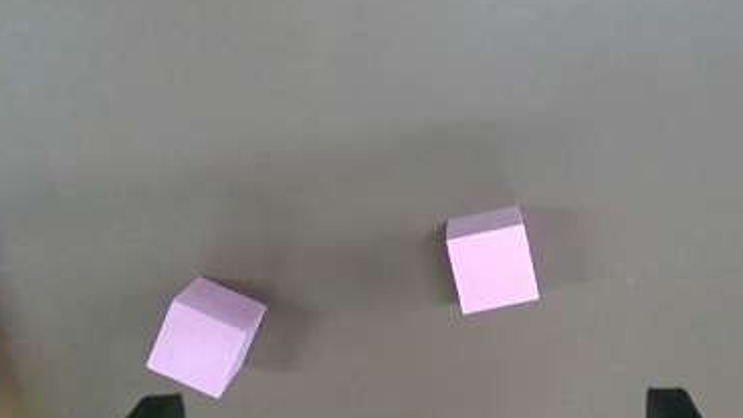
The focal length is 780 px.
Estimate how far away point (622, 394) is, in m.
0.668
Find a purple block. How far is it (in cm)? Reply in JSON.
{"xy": [210, 324], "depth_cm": 60.1}
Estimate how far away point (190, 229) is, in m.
0.654
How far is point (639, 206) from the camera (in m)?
0.648
